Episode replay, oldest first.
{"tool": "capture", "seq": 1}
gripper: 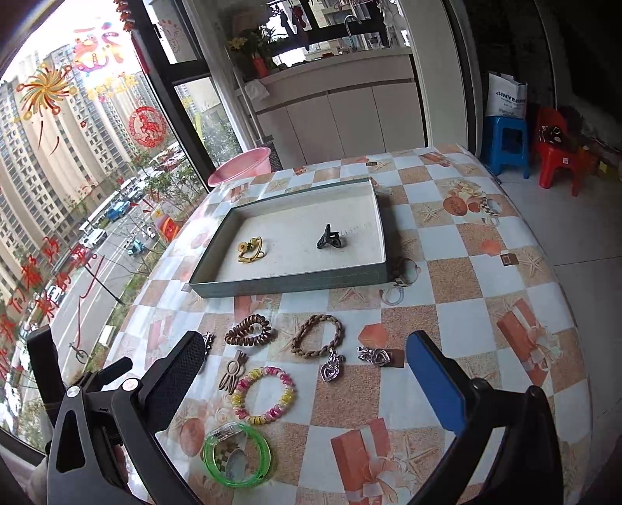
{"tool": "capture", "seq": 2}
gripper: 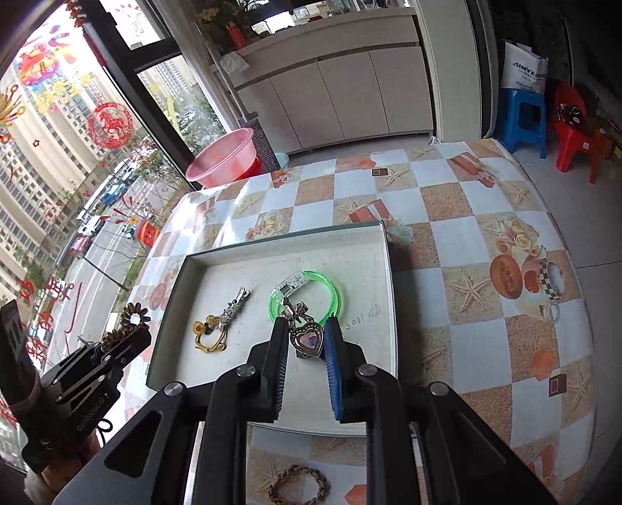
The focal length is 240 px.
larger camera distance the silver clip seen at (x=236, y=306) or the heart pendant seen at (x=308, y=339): silver clip
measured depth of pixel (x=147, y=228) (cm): 91.3
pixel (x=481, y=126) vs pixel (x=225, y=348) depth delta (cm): 63.0
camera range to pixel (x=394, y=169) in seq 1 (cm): 45.8
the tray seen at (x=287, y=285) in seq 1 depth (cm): 30.6
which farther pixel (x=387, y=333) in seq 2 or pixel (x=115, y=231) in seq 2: pixel (x=115, y=231) in seq 2
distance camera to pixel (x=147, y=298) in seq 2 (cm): 36.8
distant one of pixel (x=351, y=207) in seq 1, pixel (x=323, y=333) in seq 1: pixel (x=351, y=207) in seq 1
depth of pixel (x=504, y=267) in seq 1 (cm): 22.4
